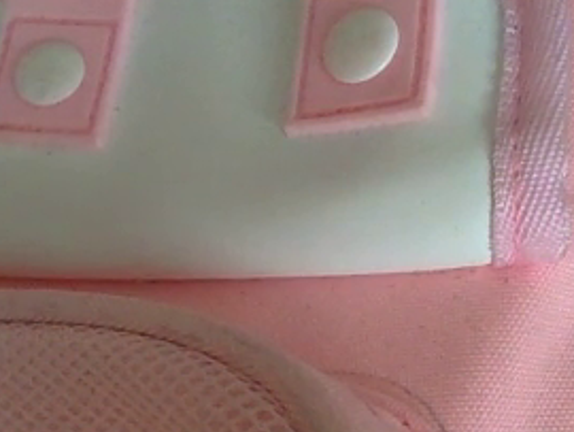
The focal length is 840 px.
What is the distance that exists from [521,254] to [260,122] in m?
0.048

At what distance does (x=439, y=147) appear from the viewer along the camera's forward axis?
0.133 metres

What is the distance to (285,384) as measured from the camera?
9.6 centimetres

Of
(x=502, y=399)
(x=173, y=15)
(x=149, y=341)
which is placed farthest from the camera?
(x=173, y=15)

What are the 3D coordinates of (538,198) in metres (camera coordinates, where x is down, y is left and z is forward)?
(-0.003, -0.039, 0.130)

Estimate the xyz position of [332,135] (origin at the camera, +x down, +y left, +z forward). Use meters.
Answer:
(-0.013, -0.008, 0.137)

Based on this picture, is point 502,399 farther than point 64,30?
No

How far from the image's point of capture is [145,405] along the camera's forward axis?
0.101 meters

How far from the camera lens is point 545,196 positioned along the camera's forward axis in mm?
130

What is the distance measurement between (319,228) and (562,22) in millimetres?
51

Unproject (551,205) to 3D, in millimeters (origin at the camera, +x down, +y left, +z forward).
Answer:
(-2, -42, 130)

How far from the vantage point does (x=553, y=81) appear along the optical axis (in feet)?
0.433

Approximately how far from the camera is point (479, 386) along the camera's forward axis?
126mm

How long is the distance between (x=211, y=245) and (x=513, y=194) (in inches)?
1.94

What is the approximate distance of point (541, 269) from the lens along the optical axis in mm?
132

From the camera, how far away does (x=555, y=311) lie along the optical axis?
0.429 ft

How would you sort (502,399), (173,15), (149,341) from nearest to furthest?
1. (149,341)
2. (502,399)
3. (173,15)

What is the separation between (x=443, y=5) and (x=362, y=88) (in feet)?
0.061

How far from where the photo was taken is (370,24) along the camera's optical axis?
0.139 meters

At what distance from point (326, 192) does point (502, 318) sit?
0.034 meters

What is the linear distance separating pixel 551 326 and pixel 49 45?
3.87 inches

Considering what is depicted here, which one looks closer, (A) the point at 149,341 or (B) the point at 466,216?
(A) the point at 149,341
